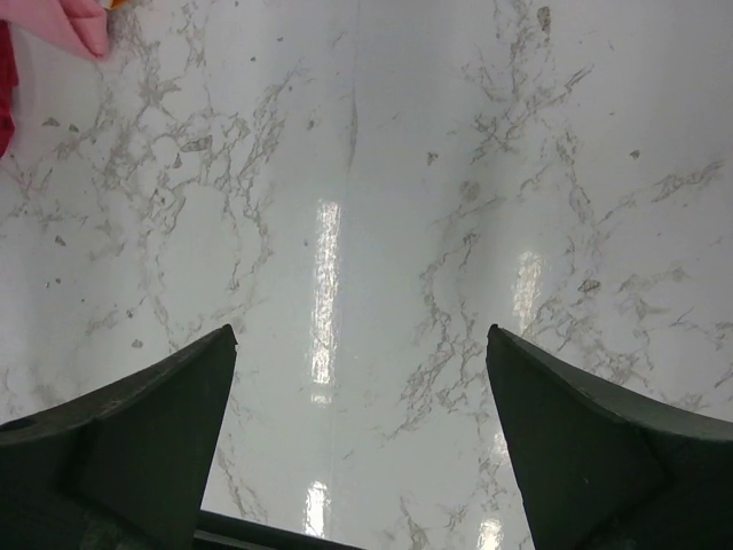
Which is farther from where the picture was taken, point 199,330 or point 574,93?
point 199,330

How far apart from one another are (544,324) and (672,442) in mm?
242

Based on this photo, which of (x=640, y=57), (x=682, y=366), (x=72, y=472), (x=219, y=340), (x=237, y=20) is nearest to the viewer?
(x=72, y=472)

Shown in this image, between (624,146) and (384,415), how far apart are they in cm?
23.5

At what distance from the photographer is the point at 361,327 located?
31.8cm

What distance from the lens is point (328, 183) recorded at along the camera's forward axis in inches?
11.99

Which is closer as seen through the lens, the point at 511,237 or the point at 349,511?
the point at 511,237

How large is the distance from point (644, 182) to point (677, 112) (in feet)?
0.136

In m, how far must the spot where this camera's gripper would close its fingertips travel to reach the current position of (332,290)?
0.170

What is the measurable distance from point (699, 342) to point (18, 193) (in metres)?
0.506

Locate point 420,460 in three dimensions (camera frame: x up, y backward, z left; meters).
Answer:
(-0.134, -0.326, -0.041)

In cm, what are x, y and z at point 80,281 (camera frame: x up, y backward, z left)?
(-0.4, -36.3, 23.2)

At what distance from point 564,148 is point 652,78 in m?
0.059

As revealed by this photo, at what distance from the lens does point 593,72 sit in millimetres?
259

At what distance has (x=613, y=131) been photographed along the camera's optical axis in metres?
0.263

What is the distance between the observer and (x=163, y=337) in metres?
0.355

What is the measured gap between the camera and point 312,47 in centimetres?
29.1

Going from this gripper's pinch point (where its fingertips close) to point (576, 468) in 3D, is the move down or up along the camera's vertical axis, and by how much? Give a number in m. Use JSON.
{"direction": "down", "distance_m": 0.017}

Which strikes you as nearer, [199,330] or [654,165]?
[654,165]

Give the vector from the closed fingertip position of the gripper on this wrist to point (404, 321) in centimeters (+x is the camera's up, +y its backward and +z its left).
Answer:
(-1.1, -16.1, -3.0)

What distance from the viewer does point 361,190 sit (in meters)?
0.301

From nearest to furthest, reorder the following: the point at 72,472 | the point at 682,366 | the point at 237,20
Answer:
1. the point at 72,472
2. the point at 682,366
3. the point at 237,20

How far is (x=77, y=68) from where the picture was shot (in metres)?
0.330

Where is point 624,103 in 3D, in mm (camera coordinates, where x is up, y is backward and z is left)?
(101, -259, -152)

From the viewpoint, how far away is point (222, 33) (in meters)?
0.302

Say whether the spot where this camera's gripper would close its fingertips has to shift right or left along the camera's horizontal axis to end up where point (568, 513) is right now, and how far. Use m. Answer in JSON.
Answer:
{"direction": "right", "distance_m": 0.044}

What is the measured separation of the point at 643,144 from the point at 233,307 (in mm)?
291
